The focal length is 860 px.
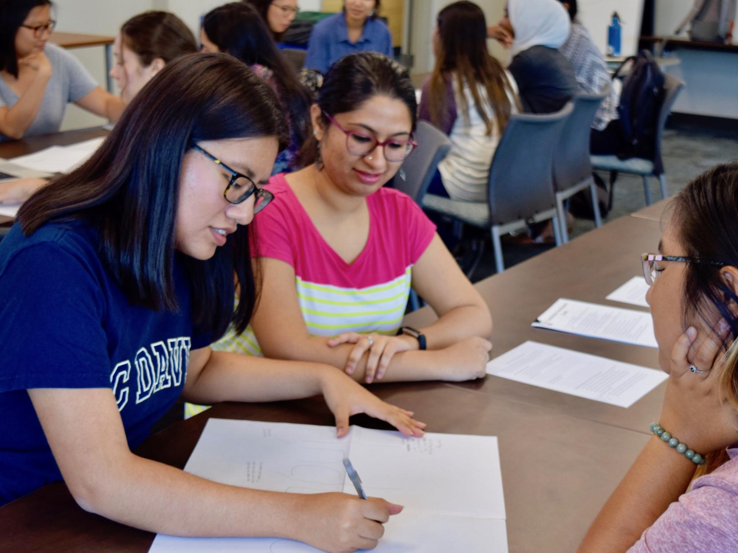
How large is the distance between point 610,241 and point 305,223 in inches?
39.3

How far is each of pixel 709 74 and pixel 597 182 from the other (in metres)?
4.23

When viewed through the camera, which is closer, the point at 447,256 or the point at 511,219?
the point at 447,256

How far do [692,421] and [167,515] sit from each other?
2.04ft

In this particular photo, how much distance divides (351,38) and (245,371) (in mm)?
3602

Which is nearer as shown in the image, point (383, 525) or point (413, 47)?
point (383, 525)

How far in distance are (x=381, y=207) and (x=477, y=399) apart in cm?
57

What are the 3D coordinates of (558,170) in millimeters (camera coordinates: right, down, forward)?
(829, -467, 3735)

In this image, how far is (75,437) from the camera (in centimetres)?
101

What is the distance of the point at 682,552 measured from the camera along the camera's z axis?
820 millimetres

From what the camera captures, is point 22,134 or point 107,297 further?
point 22,134

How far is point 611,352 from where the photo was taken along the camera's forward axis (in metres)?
1.64

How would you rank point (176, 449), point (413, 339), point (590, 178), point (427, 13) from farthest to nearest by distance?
point (427, 13) > point (590, 178) > point (413, 339) > point (176, 449)

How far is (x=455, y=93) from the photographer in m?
3.59

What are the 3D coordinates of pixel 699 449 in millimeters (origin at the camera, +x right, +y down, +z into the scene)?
(388, 203, 993)

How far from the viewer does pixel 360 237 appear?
1.81 metres

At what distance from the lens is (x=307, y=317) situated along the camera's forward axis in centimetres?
176

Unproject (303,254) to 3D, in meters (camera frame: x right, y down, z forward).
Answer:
(-0.13, -0.04, 1.73)

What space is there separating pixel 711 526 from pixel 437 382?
0.75 metres

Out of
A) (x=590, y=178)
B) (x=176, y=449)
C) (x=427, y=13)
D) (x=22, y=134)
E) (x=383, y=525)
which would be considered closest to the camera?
(x=383, y=525)

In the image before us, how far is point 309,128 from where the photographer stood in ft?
7.02

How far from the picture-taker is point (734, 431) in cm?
96

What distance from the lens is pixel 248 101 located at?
1124 mm
